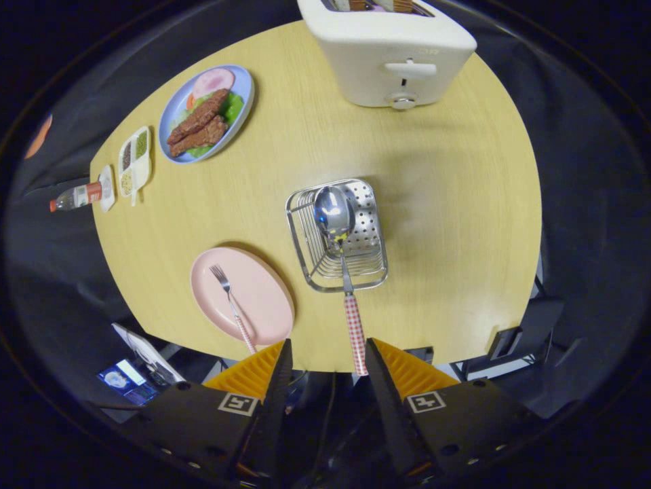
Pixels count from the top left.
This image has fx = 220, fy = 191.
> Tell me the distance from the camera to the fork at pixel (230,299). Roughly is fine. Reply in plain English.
Looks like 14 inches.
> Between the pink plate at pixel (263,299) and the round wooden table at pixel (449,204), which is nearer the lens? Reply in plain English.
The round wooden table is closer to the camera.
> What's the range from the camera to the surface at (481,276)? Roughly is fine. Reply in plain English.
The camera is 10 inches from the surface at (481,276).
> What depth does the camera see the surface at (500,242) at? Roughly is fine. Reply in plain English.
Somewhere near 9 inches.
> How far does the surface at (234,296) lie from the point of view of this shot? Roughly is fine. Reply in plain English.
13 inches or so.
